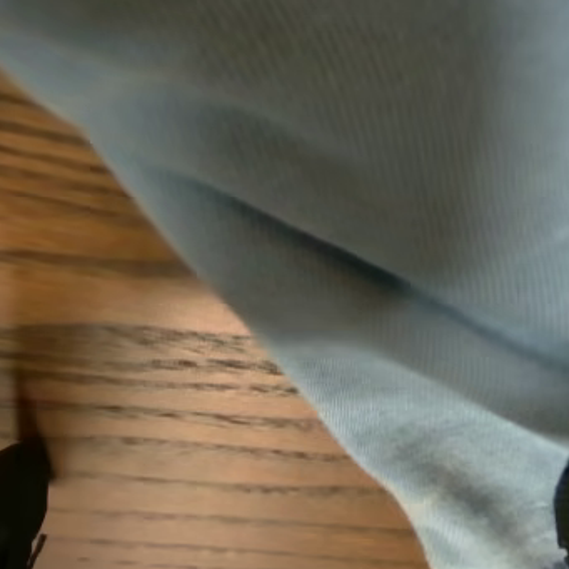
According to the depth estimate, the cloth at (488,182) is 6.8 centimetres from the camera.
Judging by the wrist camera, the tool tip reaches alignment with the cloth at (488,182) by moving up.
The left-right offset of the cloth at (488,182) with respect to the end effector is 2.4 centimetres right.
